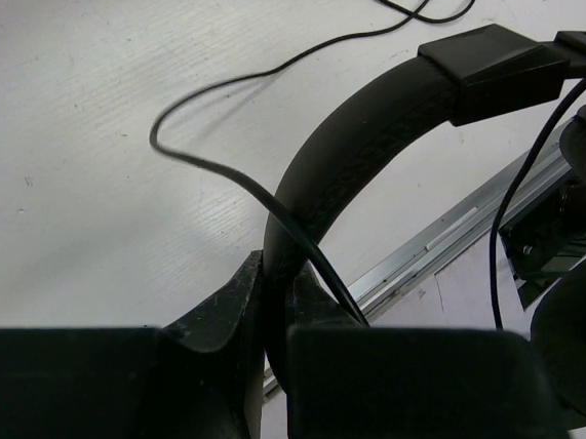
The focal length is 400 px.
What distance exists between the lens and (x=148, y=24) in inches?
10.80

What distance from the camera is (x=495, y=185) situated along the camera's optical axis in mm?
416

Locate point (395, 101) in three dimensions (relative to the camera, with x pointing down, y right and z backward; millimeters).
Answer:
(-27, 23, -91)

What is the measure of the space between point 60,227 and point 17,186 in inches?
1.41

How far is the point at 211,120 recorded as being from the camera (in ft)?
0.98

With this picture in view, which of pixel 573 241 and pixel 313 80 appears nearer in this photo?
pixel 313 80

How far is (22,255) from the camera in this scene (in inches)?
10.37

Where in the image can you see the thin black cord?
(221, 172)

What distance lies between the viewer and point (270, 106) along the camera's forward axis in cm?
31.5

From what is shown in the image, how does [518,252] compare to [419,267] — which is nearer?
[419,267]

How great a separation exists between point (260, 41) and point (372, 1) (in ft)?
0.36

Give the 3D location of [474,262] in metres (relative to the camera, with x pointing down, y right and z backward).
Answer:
(0.044, 0.188, -0.413)

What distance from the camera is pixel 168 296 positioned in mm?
303

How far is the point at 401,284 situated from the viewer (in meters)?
0.38

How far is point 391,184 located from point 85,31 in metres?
0.27

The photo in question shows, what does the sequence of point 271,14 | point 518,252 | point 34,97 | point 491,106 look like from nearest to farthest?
1. point 491,106
2. point 34,97
3. point 271,14
4. point 518,252

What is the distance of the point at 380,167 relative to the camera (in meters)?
0.10

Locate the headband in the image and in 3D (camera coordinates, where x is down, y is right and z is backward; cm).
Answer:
[385,121], at (-2.2, 2.1, -9.0)

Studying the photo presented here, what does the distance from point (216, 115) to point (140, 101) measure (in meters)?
0.05
